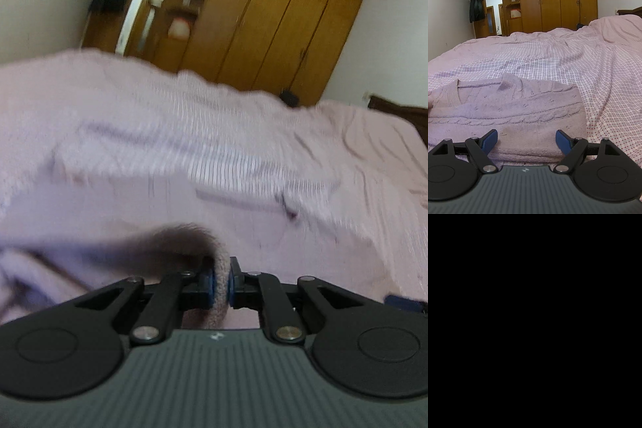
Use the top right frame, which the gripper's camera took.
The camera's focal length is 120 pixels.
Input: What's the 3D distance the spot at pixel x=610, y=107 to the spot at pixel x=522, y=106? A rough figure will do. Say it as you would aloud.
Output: nineteen centimetres
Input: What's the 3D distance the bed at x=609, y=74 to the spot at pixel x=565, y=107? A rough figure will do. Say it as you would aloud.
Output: twenty-two centimetres
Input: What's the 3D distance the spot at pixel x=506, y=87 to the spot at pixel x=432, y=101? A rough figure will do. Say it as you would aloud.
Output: twenty-two centimetres
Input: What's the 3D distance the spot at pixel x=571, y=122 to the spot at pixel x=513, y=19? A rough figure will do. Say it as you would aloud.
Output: two hundred eighty-six centimetres
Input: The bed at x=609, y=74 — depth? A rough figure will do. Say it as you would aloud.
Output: thirty-two centimetres
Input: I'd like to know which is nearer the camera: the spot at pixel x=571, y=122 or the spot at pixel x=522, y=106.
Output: the spot at pixel x=571, y=122
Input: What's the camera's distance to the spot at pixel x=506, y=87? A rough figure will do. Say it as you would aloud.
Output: twenty-eight centimetres
